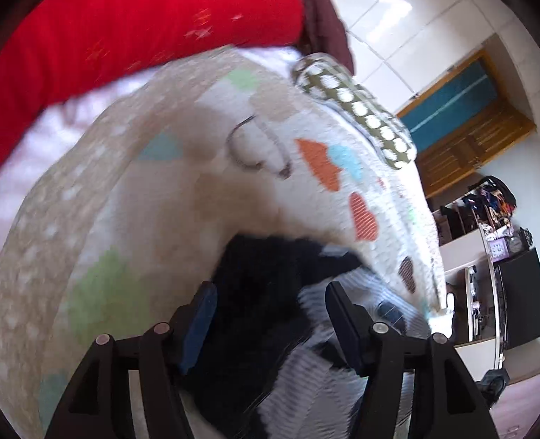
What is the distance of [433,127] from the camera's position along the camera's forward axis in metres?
2.259

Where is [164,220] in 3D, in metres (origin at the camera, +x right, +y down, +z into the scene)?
(-0.098, 0.001, 0.185)

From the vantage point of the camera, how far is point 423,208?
0.591m

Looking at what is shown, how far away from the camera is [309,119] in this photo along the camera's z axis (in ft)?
1.329

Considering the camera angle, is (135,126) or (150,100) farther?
(150,100)

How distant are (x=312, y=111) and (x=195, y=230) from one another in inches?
14.76

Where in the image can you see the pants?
[308, 343]

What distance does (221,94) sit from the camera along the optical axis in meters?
0.311

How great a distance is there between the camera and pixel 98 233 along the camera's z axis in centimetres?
14.6

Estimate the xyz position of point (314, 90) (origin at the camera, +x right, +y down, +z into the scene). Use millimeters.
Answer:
(110, -324, 466)

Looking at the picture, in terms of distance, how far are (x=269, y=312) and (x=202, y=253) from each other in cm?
8.2

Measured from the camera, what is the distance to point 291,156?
1.069 ft

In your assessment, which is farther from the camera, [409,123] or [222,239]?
[409,123]

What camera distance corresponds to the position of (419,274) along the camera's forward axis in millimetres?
399

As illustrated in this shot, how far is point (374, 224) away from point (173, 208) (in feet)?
1.103

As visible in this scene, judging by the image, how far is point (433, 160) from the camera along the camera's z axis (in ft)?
7.482

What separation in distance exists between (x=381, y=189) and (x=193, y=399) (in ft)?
1.616

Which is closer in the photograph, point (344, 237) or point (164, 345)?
point (164, 345)
